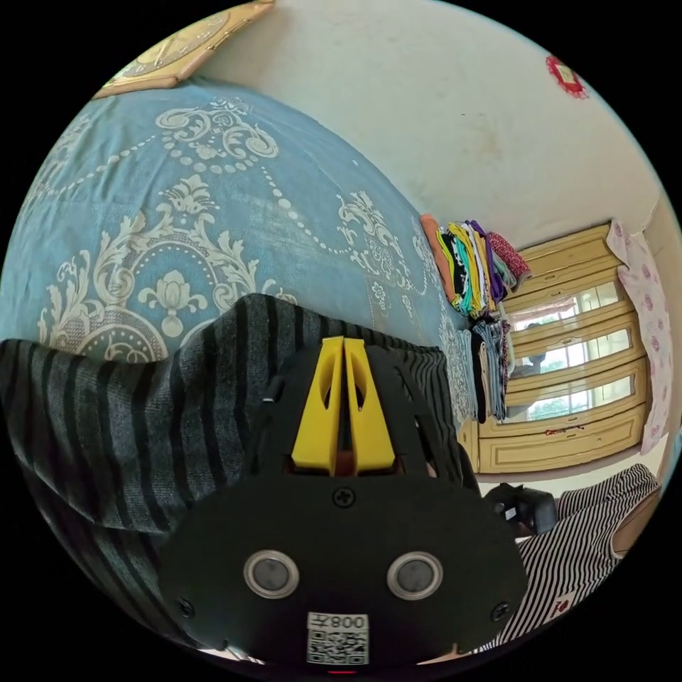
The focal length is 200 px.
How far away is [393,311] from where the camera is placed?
0.405 meters

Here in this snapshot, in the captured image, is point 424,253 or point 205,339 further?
point 424,253

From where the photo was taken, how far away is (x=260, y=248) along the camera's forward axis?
21.1 centimetres

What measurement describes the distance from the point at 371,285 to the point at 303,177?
0.247m

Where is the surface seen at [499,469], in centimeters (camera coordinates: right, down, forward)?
(143.3, 112.1, 127.5)

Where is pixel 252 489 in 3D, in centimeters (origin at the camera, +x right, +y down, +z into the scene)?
(-2.7, 4.2, 4.7)

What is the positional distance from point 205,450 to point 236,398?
0.048 meters

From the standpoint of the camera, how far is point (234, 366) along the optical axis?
13.7 centimetres

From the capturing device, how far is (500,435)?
1330 millimetres

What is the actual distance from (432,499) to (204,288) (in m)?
0.221

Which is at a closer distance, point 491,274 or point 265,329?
point 265,329

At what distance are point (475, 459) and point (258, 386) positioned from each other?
2149mm

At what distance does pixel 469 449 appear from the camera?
1.535 m

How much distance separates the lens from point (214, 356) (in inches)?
4.88

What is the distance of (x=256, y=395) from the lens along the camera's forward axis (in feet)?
0.504

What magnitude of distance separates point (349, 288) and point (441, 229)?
78.6cm

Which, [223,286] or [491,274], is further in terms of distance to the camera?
[491,274]

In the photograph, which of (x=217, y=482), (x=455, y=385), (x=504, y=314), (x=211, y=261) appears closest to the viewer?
(x=217, y=482)

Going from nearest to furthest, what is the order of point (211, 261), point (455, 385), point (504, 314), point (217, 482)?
1. point (217, 482)
2. point (211, 261)
3. point (455, 385)
4. point (504, 314)

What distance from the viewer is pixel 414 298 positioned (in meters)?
0.509

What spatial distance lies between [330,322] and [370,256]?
9.93 inches

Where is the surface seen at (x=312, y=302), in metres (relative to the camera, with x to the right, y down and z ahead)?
(-0.040, -0.058, 0.256)

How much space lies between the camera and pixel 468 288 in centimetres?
70.9
